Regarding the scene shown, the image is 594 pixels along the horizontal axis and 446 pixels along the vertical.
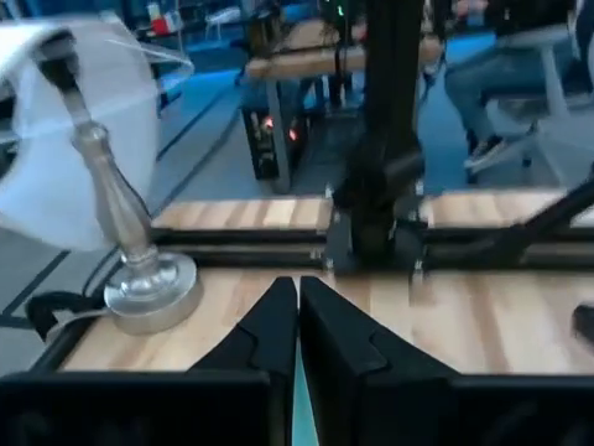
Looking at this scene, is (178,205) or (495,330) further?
(178,205)

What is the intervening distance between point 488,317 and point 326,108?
2638mm

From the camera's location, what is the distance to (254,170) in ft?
8.185

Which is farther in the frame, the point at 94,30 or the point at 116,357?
the point at 116,357

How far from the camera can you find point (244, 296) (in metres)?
0.520

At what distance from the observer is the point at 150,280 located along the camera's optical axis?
1.641 feet

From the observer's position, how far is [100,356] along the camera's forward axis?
1.519 ft

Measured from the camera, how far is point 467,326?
0.438 meters

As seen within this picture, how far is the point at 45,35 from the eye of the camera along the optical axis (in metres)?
0.323

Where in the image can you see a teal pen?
(296,415)

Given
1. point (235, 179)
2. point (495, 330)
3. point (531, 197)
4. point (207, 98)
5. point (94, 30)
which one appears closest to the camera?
point (94, 30)

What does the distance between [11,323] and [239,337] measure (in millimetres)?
2285

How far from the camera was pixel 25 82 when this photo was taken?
0.350 m

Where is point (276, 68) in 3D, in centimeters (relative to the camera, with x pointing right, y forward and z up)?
(-8.8, 166.1, 63.8)

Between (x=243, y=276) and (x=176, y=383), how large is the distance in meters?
0.528

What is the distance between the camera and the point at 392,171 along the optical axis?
1.444ft

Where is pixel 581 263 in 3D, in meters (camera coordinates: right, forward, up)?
(0.324, 0.484, -0.046)

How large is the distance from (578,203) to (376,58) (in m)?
0.261
